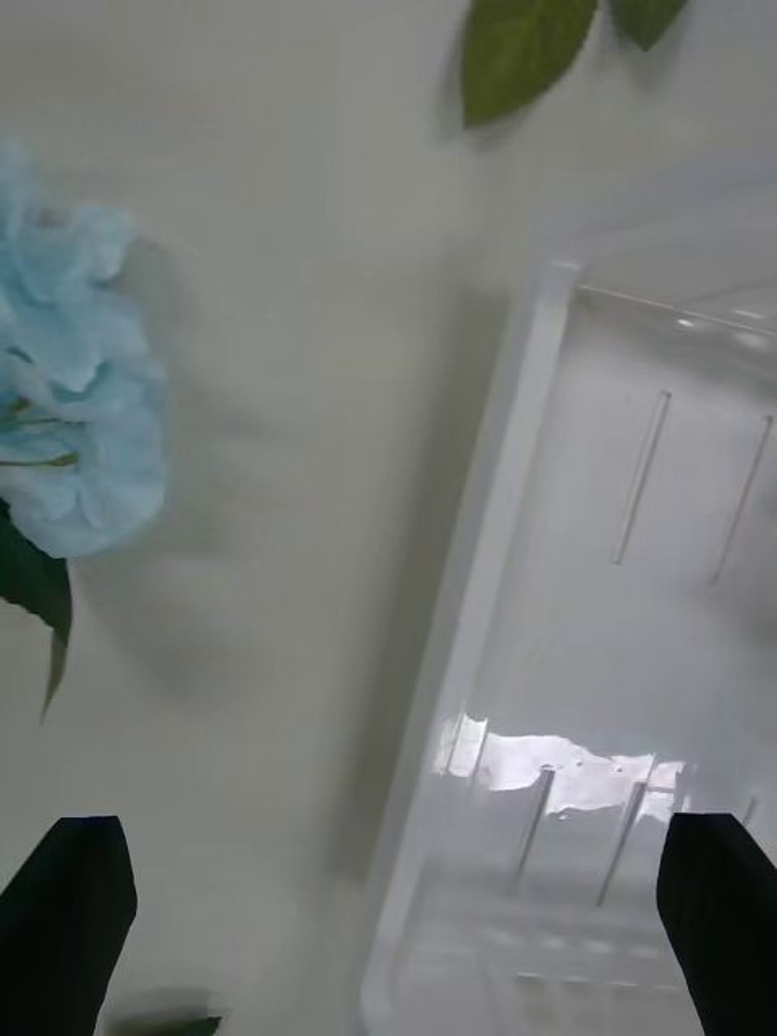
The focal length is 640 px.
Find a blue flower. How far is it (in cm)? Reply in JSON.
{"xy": [81, 394], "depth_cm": 20.9}
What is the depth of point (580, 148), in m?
0.236
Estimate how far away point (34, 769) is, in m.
0.282
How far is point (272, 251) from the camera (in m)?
0.237
